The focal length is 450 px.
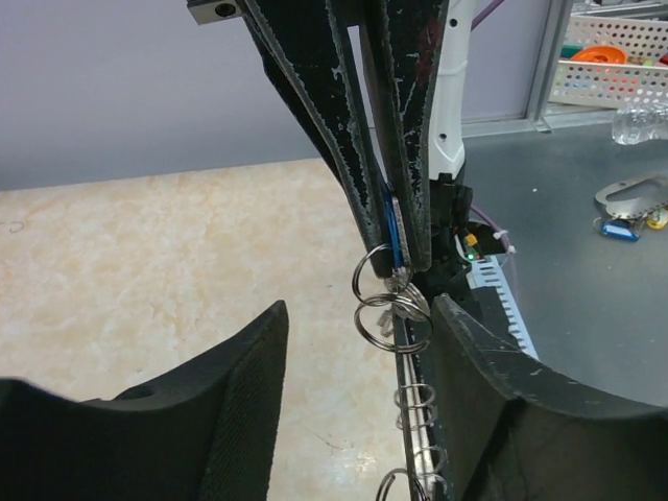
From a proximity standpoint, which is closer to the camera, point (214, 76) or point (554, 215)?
point (554, 215)

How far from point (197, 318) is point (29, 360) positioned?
0.193 metres

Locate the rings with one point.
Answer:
(392, 319)

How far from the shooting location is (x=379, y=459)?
41.9 centimetres

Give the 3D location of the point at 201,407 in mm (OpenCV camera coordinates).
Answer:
(-21, 25, 72)

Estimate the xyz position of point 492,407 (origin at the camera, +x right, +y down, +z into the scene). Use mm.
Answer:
(26, 26, 73)

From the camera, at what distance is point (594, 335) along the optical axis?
18.81 inches

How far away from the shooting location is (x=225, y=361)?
0.088 metres

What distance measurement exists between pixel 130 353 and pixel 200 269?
13.6cm

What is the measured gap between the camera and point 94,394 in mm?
499

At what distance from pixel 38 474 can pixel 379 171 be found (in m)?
0.087

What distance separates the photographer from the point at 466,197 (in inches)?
18.75

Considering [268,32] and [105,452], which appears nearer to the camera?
[105,452]

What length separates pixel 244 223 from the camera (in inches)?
26.34

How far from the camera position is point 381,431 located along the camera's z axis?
43.7 cm

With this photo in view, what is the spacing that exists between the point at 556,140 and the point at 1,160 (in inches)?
37.60

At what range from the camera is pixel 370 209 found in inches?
4.35

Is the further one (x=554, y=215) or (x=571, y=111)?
(x=571, y=111)
